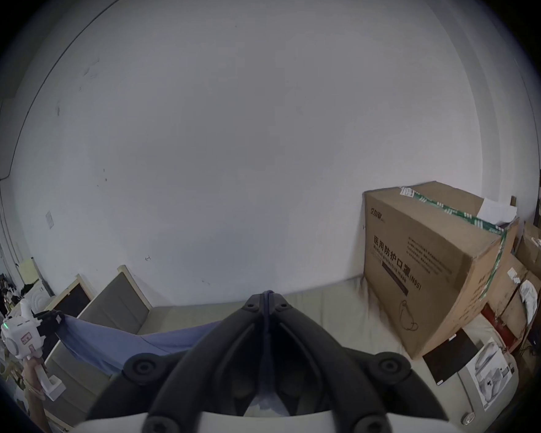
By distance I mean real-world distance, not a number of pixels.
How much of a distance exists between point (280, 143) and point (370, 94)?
0.51m

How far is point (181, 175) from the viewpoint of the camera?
725 mm

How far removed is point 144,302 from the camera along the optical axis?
3.071 ft

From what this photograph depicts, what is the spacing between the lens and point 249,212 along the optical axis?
793 millimetres

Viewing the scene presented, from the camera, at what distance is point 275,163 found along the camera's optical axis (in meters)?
0.72

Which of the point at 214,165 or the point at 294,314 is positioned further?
the point at 214,165

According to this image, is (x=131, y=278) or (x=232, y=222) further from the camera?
(x=131, y=278)

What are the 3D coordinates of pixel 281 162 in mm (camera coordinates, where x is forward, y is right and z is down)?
(723, 46, -229)

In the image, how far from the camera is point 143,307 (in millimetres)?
906

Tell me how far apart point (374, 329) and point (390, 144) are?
85.1 cm

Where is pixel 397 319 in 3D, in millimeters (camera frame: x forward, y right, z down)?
(526, 546, 426)

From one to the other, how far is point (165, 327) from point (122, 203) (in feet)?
2.56

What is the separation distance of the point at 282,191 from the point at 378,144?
0.52 metres

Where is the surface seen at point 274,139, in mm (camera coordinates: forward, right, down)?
(689, 20, -324)

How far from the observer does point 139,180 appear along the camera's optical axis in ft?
2.36

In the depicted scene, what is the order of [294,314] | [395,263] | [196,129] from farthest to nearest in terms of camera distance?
[196,129] > [395,263] > [294,314]

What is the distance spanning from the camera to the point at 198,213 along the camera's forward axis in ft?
2.58

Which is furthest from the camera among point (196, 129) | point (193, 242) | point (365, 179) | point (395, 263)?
point (193, 242)

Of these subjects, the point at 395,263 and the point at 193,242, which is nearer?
the point at 395,263

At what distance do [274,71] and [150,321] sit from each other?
158.2 centimetres

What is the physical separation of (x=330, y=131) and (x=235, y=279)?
34.61 inches

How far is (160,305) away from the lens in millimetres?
990

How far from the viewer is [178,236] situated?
0.82 m
